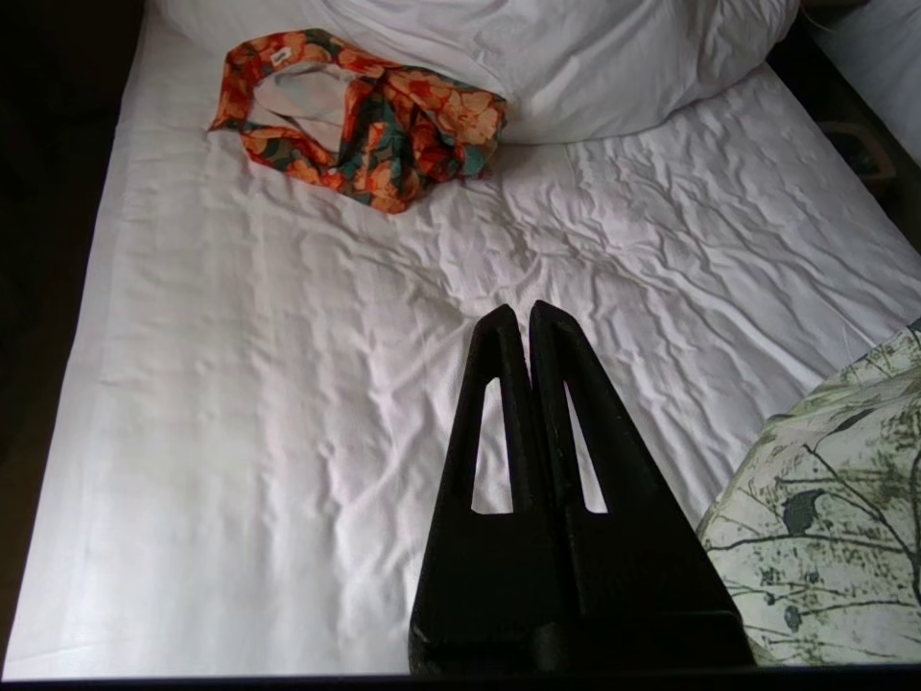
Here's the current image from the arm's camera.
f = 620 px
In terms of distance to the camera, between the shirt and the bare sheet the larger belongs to the shirt.
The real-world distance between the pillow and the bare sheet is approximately six hundred forty-three millimetres.
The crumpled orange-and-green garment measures two hundred four millimetres across.
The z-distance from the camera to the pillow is nine hundred thirteen millimetres.
